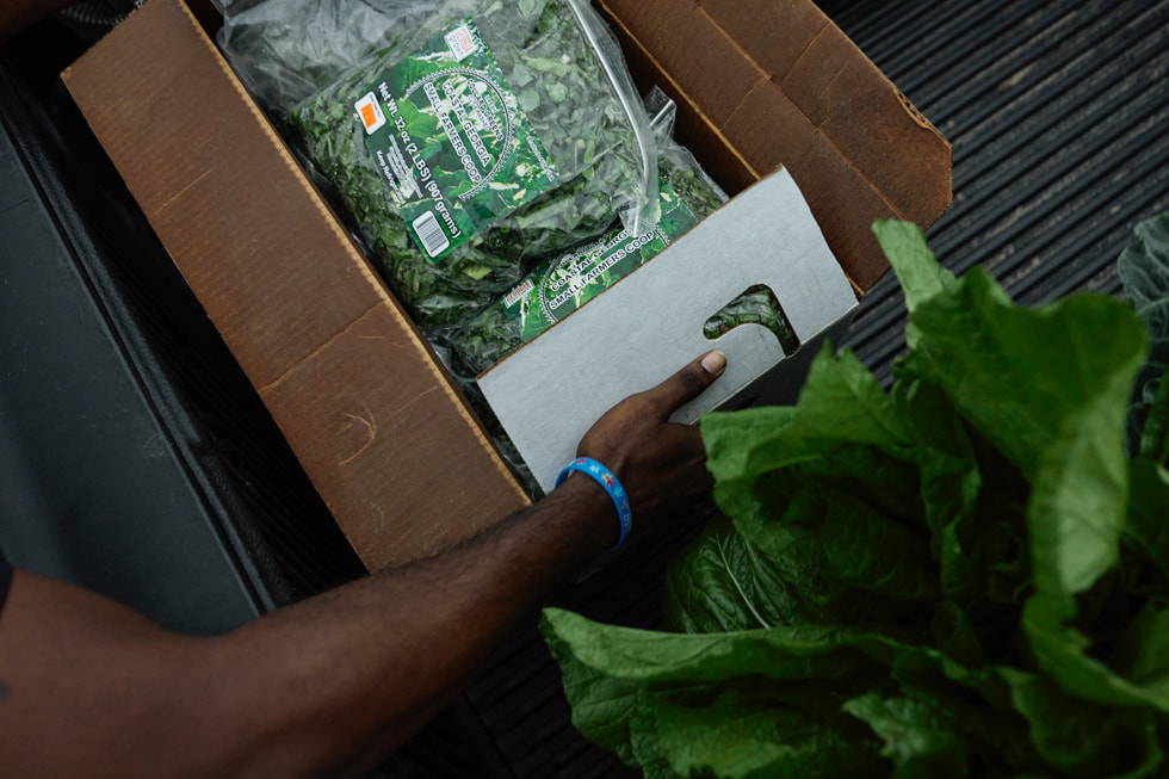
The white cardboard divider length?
27.6 centimetres
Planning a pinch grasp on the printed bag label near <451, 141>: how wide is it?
15.1 centimetres
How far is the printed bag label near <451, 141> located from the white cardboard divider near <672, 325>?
22.2 centimetres
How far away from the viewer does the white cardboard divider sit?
74.9 centimetres
